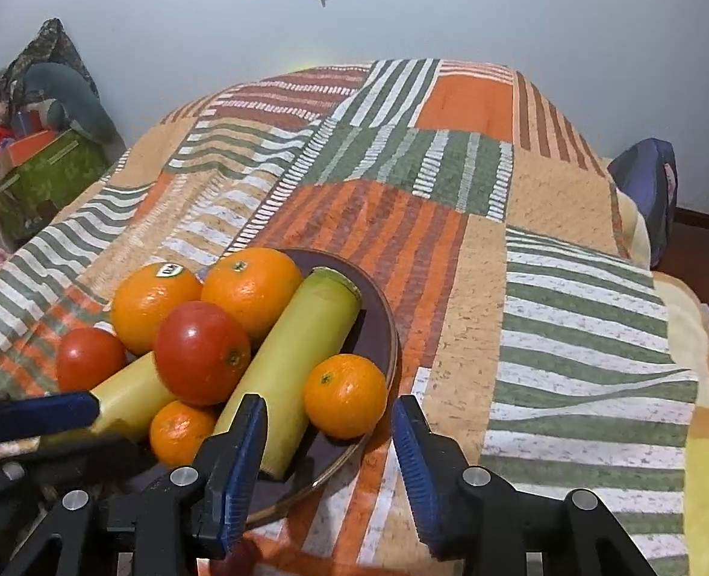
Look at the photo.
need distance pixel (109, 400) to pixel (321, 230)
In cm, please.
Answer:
20.1 centimetres.
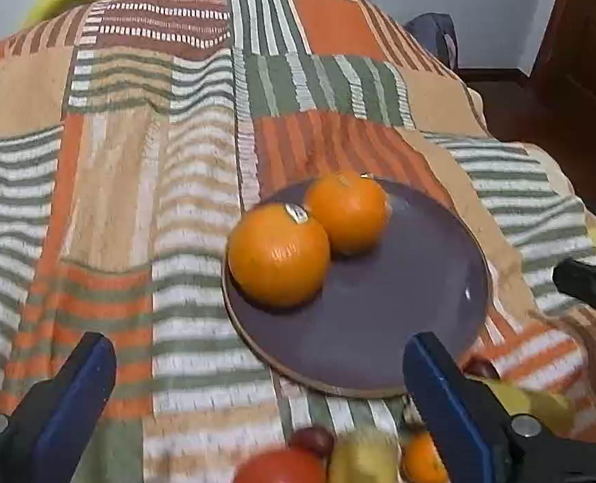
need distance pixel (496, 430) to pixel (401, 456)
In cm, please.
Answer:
16.7 centimetres.
